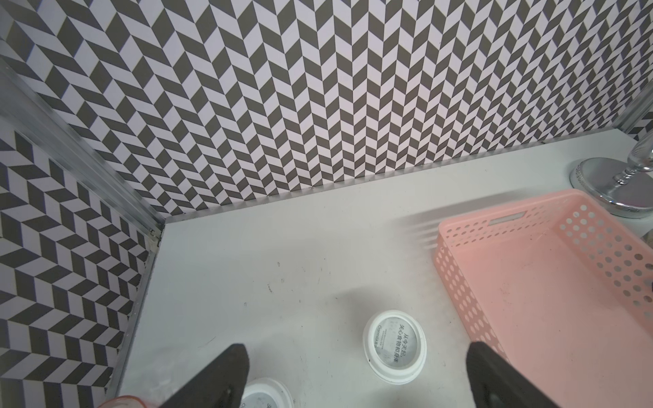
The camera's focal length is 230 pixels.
How far is the point at <189, 222> from me, looking through this camera? Answer: ~46.1 cm
What is the depth value of the point at <318, 164>? Answer: ~48.6 cm
Between the point at <318, 164> and the point at <189, 222>, what's the distance? Answer: ~28.4 cm
Depth of the point at <338, 128> from the viewer? Answer: ~44.1 cm
Does the point at <457, 81> appear deeper in the image than the point at <122, 106>? Answer: yep
